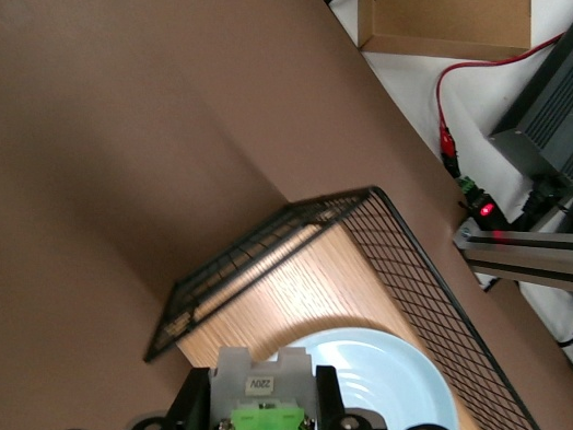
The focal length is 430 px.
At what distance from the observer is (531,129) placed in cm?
48.6

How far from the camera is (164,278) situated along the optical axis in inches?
17.94

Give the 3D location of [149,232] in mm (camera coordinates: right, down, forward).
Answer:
(-147, 19, 453)

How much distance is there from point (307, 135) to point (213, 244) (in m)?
0.163

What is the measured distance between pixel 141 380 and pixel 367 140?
36.9 cm

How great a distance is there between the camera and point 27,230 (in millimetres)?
431

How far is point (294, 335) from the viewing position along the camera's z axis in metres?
0.322

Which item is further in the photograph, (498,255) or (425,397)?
(498,255)

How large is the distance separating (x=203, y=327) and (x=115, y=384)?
0.207 meters

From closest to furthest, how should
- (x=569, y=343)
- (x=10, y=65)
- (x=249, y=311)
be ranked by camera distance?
(x=249, y=311)
(x=10, y=65)
(x=569, y=343)

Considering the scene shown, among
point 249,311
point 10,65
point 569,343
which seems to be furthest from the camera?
point 569,343

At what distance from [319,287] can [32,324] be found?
0.310m

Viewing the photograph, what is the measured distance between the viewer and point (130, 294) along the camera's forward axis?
1.473ft

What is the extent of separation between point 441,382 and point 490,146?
340 mm

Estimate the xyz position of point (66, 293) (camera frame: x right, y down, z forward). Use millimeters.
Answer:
(-229, 82, 437)

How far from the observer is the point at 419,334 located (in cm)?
37.3

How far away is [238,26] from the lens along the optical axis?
472 mm

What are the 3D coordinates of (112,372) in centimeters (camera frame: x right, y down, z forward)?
(-18.6, 16.8, 44.4)

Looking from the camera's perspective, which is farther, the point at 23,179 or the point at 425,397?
the point at 23,179

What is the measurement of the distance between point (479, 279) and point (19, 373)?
531 millimetres

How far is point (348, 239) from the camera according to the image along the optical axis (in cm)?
33.0

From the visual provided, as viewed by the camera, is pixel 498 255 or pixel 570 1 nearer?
pixel 498 255

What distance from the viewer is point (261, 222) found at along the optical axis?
1.557ft
